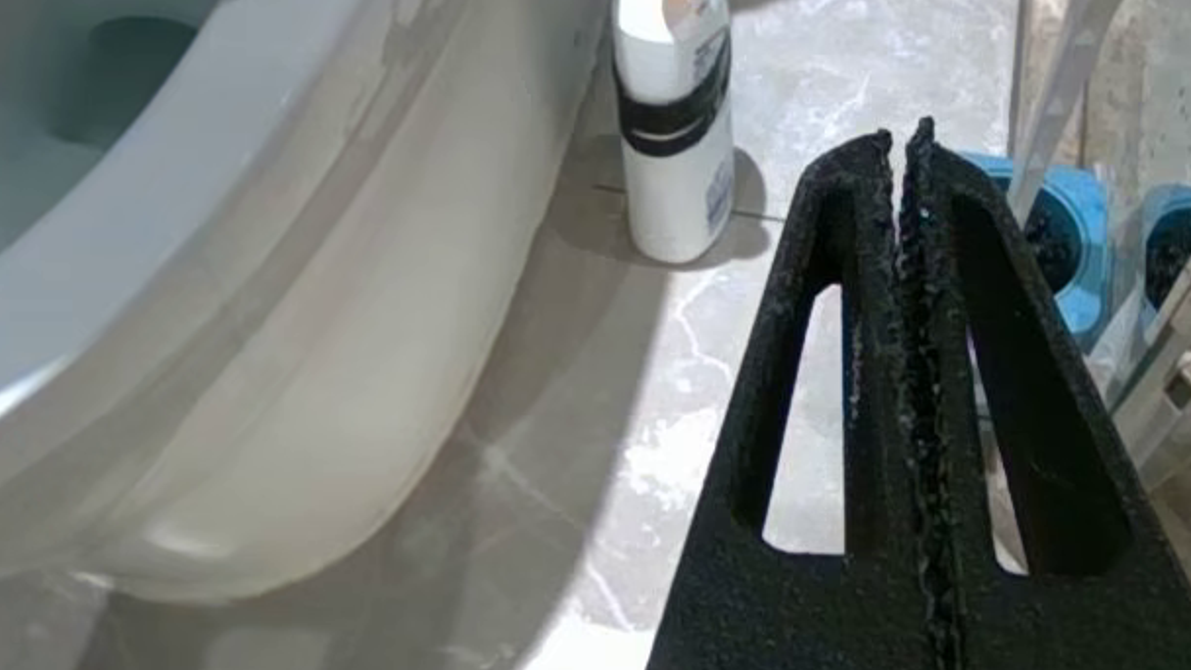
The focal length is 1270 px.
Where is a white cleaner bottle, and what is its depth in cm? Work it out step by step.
Pixel: (672, 95)
Opposite edges: (616, 88), (730, 85)
Size in the image = sqrt((730 - 616)^2 + (88 - 85)^2) = 114 px
Actual size ≈ 5.9 cm
Distance from the camera = focal length * actual size / size in the image = 1270 * 5.9 / 114 = 65.7 cm
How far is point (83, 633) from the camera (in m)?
0.677
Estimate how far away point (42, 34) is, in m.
0.582
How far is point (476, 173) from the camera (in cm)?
63.4
